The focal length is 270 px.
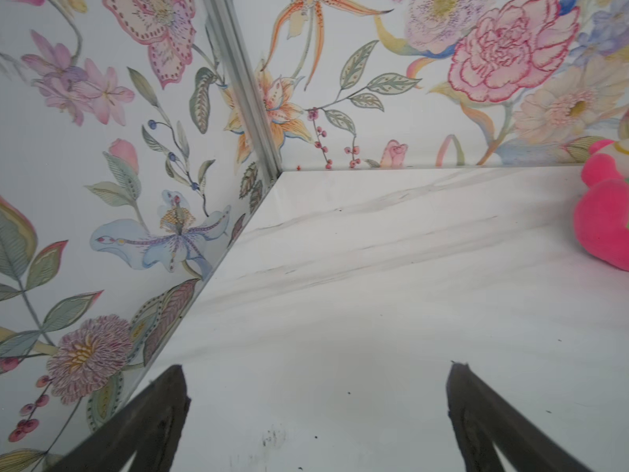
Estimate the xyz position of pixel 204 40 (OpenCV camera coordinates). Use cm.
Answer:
(-18.3, -30.7, 43.9)

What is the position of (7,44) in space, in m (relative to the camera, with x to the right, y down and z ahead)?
(-0.271, -0.159, 0.234)

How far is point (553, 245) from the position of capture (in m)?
0.317

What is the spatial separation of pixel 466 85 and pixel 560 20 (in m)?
0.123

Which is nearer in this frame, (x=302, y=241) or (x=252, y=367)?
(x=252, y=367)

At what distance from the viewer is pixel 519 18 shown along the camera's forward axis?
36.5cm

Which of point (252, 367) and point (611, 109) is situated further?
point (611, 109)

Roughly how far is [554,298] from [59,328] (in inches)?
20.20

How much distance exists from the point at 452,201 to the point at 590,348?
227mm

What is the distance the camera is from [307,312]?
0.324 metres

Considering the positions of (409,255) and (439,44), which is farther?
(439,44)

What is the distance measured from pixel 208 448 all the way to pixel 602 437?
31.5cm

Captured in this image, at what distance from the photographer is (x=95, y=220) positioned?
30.6 cm

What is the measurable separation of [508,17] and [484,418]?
19.79 inches

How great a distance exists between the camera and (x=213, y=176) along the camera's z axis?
47.3 centimetres

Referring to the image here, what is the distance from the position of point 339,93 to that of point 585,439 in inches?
20.36

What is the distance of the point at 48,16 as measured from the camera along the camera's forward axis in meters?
0.257

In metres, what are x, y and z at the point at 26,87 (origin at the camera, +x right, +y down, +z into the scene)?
(-0.268, -0.130, 0.247)

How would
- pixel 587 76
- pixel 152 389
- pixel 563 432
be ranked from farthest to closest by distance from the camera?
pixel 587 76, pixel 563 432, pixel 152 389

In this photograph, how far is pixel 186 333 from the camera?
337 millimetres

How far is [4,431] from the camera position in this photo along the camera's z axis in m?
0.245

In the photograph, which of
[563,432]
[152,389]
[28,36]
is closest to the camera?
[152,389]

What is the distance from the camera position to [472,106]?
442 mm
